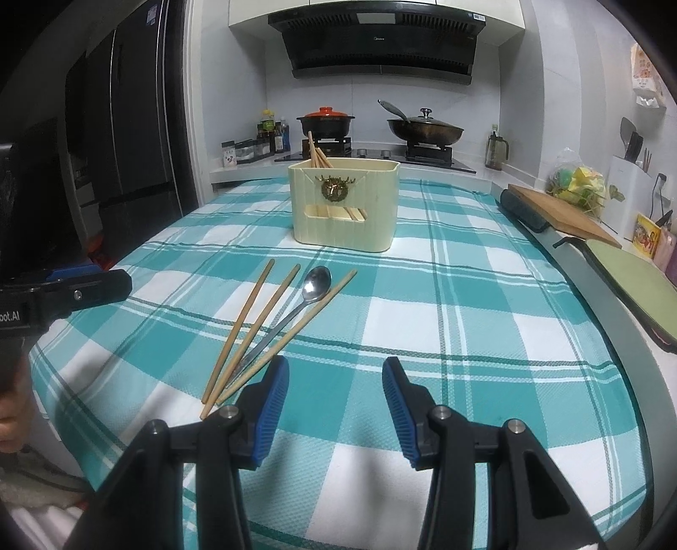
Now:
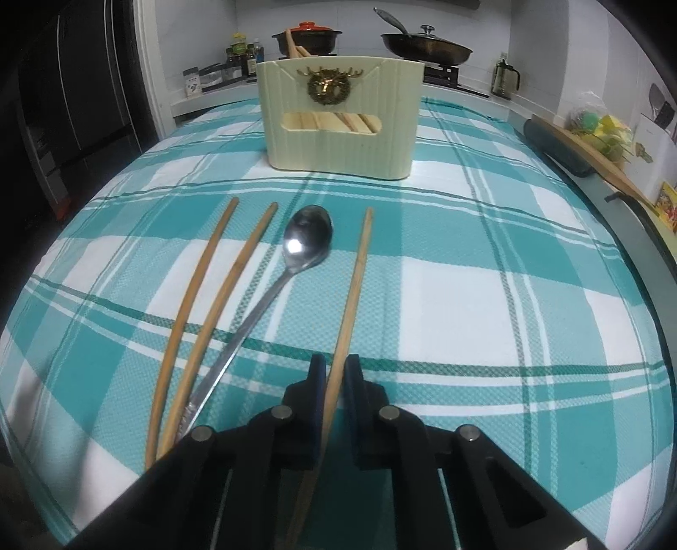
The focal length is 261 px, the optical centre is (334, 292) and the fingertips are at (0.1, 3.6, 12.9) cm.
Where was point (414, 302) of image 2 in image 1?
[375, 319]
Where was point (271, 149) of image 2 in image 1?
[297, 229]
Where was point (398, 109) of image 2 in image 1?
[377, 205]
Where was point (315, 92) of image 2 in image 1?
[326, 193]
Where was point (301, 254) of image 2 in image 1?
[313, 293]
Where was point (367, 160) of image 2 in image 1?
[358, 239]
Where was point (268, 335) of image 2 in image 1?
[291, 330]
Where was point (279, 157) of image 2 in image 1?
[302, 234]
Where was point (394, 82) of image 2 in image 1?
[374, 187]
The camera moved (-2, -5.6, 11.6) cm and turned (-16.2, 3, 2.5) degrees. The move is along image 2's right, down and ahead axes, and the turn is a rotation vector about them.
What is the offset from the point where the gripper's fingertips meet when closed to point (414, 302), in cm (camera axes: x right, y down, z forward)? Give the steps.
In image 1: (375, 319)
Lens distortion: small
With the camera's turn undone = (375, 319) rotated by (16.2, -3, -2.5) degrees = (361, 243)
Disparity in y = 243 - 302 = -59 px
Pixels from centre = 243 - 292 = -49 px
Depth = (focal length · move down - pixels from centre · move ahead) / disparity = (261 · (-5.6) - (-49) · 11.6) / (-59) = (-1461.6 - (-568.4)) / (-59) = -893.2 / (-59) = 15.1 cm
Right of the camera ≈ 4.8 cm
Down from the camera ≈ 0.6 cm
From the fingertips = (right, down, depth) - fingertips = (4.8, 0.6, 15.1) - (0.1, 3.6, 12.9) = (4.7, -3.0, 2.2) cm
If I closed now, would that point be between the fingertips? no
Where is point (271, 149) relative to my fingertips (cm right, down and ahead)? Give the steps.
In image 1: (297, 229)
Lens distortion: too large to triangulate
Estimated depth ≈ 24.2 cm
Right of the camera ≈ -6.7 cm
Down from the camera ≈ -15.2 cm
From the fingertips = (right, down, depth) - fingertips = (-6.7, -15.2, 24.2) - (0.1, 3.6, 12.9) = (-6.8, -18.8, 11.3) cm
If I closed now, would that point be between the fingertips? no
